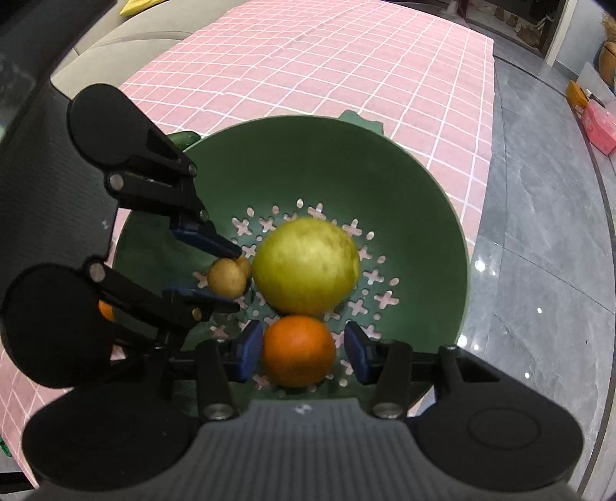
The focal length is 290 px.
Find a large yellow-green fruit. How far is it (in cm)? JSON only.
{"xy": [305, 265], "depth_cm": 16.1}
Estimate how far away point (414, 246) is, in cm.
18.1
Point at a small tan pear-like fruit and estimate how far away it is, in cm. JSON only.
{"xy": [227, 278], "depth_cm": 19.7}
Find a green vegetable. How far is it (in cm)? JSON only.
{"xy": [184, 138], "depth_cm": 26.0}
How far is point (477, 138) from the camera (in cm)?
28.4
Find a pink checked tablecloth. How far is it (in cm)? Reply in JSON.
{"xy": [327, 69], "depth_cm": 35.1}
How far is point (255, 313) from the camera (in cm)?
21.2
